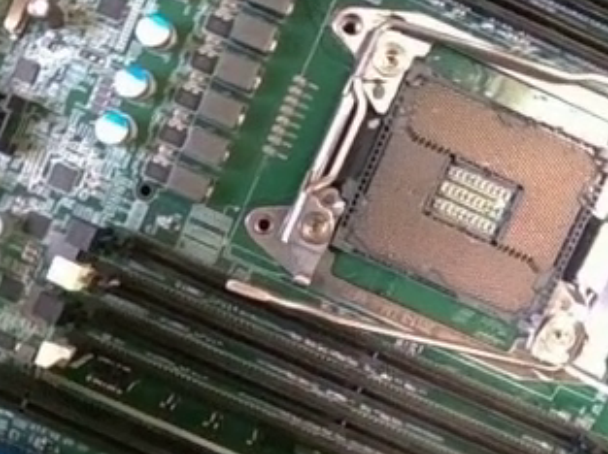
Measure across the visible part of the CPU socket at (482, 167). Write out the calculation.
Physical size ≈ 7.5 cm
Edges: (419, 331), (525, 58)
Size in pixels = √((525 − 419)² + (331 − 58)²) = 293 px
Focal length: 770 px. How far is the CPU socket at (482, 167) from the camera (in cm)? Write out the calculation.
Distance = focal length × physical size / size in pixels = 770 × 7.5 / 293 = 19.7 cm
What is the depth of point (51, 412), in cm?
19.9
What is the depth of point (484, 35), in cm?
19.7
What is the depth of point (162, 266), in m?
0.199
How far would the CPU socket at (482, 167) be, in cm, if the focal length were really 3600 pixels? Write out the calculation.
Distance = focal length × physical size / size in pixels = 3600 × 7.5 / 293 = 92.2 cm
